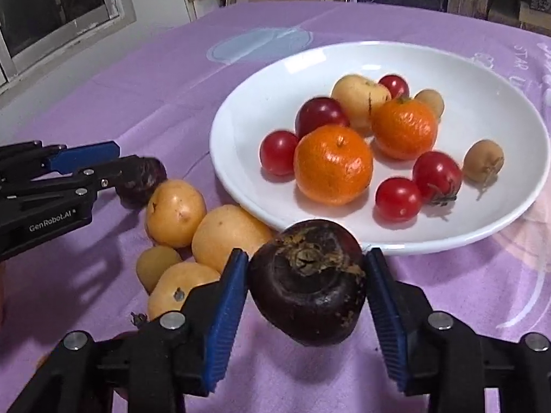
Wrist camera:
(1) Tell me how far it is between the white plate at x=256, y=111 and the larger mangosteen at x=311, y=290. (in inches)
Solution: 8.3 in.
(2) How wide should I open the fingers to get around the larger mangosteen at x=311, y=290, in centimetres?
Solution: 4.1 cm.
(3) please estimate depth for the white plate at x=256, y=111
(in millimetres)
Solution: 287 mm.
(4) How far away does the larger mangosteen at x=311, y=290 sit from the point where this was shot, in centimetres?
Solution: 10.5 cm.
